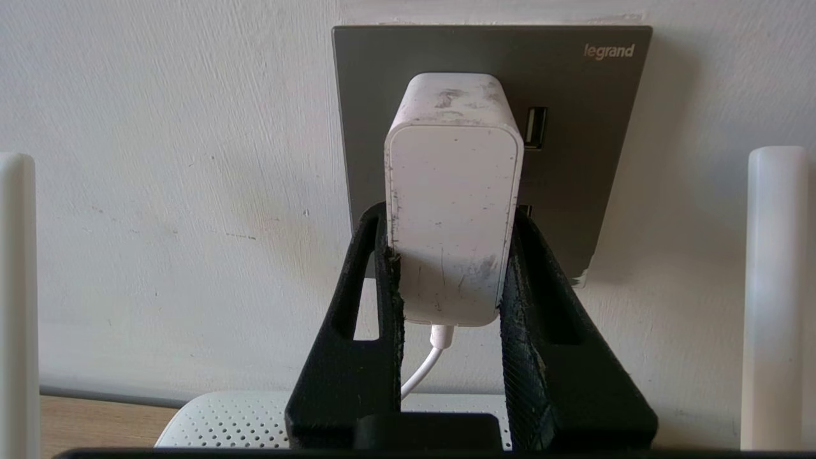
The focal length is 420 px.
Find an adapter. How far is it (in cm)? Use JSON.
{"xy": [452, 192], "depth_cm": 9.9}
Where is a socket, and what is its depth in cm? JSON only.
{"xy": [592, 128], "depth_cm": 13.0}
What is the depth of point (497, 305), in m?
0.11
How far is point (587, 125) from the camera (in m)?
0.13
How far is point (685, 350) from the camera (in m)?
0.18
